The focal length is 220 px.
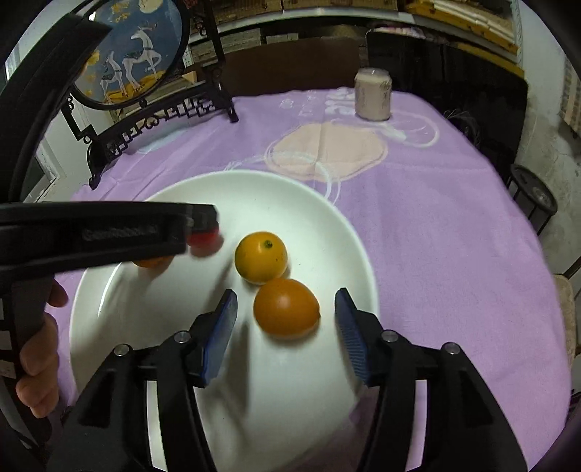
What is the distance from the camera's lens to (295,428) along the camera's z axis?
9.1cm

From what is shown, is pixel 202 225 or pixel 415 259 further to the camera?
pixel 415 259

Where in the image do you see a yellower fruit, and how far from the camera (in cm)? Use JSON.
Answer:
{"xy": [260, 257], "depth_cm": 13.6}

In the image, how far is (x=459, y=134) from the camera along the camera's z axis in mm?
270

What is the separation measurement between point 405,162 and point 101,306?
0.365 metres

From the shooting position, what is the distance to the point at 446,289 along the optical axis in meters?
0.134

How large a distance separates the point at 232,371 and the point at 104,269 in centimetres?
16.6

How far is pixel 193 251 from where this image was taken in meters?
0.187

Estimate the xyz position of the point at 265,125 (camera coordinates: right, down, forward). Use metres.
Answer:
(-0.039, -0.198, 0.360)

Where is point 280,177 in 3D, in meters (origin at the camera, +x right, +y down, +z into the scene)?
(-0.007, -0.052, 0.190)

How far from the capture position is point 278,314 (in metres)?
0.115

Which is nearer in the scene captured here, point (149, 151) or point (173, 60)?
point (173, 60)

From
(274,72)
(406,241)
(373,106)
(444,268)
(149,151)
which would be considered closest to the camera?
(444,268)

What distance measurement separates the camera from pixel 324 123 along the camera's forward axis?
0.330 meters

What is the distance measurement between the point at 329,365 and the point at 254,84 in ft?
3.843

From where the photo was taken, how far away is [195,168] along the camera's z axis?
0.974 feet

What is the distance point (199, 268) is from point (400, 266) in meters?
0.161

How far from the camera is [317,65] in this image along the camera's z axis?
2.631 feet
